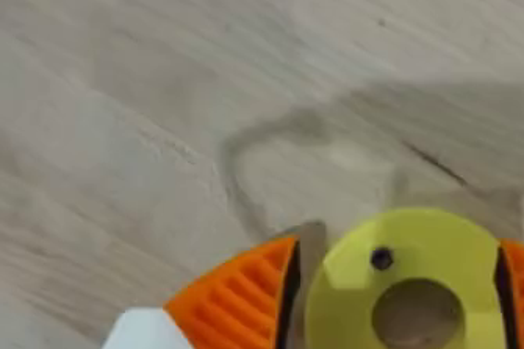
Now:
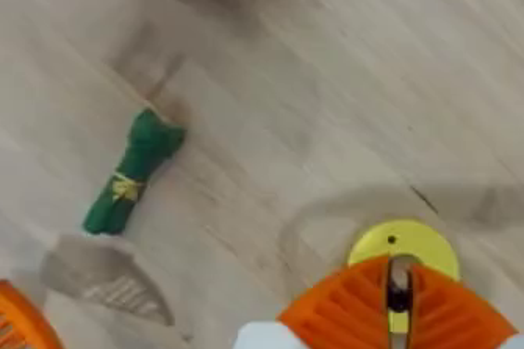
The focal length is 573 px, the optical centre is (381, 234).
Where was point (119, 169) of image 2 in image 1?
out of view
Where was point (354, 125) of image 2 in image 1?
[267, 42]
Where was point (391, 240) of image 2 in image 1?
[384, 254]
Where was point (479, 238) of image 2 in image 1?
out of view
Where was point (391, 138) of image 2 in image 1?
[347, 51]
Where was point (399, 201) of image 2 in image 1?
[387, 173]
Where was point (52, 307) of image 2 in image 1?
out of view
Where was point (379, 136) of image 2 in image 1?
[321, 53]
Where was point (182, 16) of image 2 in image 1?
out of view
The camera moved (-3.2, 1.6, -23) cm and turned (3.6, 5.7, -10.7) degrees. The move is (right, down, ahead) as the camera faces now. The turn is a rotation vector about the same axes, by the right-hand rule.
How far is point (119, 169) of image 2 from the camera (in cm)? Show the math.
Match in image 1: out of view, so can't triangulate
Depth ≈ 42.1 cm
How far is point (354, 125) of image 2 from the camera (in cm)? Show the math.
Match in image 1: (267, 42)
Lens distortion: small
Without the rotation = (267, 42) rotated by (-3.6, -5.7, 10.7) degrees = (244, 54)
Parallax in x = 244 - 354 = -110 px
Pixels from centre = 244 - 381 = -137 px
Depth = (focal length × move right - pixels from centre × move ahead) / parallax = (573 × (-3.2) - (-137) × (-23)) / (-110) = (-1833.6 - 3151) / (-110) = -4984.6 / (-110) = 45.3 cm
